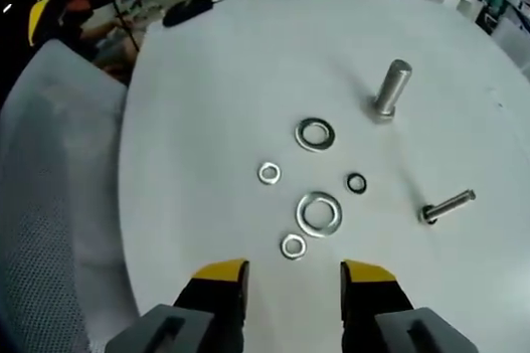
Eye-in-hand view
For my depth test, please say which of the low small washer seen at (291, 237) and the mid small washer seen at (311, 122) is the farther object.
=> The mid small washer.
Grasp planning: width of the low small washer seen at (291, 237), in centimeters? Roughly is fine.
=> 2 centimeters.
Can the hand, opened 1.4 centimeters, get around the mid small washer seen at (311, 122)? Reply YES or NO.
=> NO.
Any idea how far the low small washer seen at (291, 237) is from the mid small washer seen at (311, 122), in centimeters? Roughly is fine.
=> 10 centimeters.
